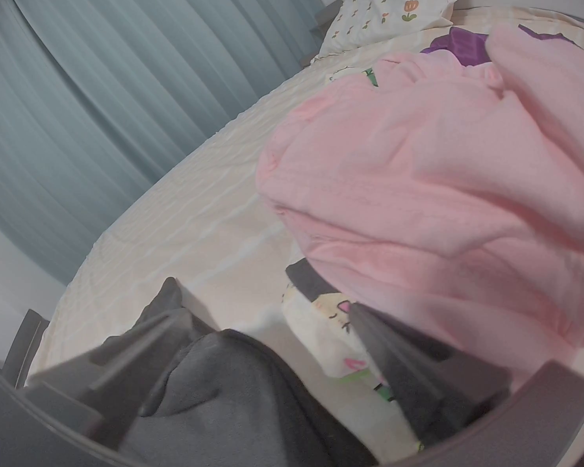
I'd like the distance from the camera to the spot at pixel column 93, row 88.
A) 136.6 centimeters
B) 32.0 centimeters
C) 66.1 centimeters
C
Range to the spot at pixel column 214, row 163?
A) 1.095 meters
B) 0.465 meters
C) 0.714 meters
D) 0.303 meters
B
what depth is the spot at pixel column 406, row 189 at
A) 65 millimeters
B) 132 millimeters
A
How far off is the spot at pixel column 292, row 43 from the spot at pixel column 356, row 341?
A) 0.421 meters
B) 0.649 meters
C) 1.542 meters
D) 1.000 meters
C
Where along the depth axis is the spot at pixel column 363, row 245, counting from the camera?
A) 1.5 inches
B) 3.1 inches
B
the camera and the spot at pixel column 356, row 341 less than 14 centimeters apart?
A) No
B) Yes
B
